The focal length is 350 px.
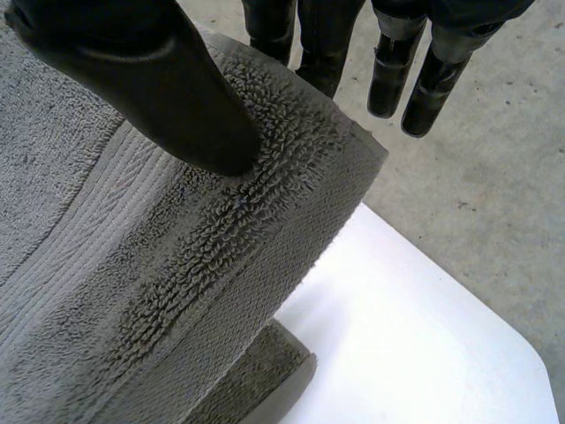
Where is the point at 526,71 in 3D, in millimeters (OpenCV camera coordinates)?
(352, -195, 490)

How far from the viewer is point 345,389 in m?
0.322

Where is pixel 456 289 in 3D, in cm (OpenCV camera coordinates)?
(28.9, 13.1, 56.4)

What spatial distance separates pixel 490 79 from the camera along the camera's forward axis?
0.512m

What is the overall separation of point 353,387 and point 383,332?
9.2 cm

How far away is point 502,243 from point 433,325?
7.96 inches

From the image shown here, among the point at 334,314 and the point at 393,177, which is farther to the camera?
the point at 393,177

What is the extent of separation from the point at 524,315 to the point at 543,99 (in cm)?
33.3

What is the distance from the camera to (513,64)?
49.6cm

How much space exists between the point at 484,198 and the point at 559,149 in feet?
0.378

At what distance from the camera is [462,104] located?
0.538 meters

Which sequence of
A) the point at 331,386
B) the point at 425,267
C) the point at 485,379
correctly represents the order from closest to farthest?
the point at 331,386 → the point at 485,379 → the point at 425,267

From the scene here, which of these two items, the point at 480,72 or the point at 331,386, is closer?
the point at 331,386

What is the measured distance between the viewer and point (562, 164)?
489 millimetres

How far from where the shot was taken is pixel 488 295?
1.876 ft

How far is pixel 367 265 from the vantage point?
1.584 feet

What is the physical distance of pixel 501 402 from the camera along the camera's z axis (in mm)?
407

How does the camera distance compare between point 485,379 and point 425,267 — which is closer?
point 485,379

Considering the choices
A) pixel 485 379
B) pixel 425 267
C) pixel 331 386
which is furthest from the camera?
pixel 425 267

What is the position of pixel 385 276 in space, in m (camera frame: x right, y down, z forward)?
(0.148, 0.095, 0.486)

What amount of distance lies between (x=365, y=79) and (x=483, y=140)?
21.5 cm

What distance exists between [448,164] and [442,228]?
10.8 cm

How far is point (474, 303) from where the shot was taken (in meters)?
0.558
